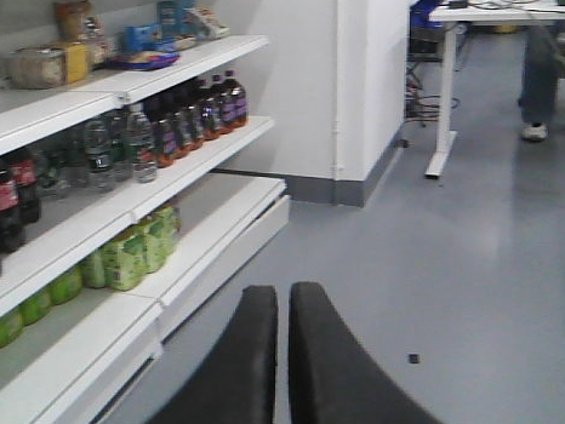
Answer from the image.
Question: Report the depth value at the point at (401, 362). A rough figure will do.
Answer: approximately 161 centimetres

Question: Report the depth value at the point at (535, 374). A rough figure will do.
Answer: approximately 156 centimetres

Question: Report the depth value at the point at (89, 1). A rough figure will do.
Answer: approximately 169 centimetres

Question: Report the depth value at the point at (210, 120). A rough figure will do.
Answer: approximately 198 centimetres

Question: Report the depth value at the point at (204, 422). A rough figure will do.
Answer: approximately 7 centimetres

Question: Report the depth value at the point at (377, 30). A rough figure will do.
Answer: approximately 238 centimetres

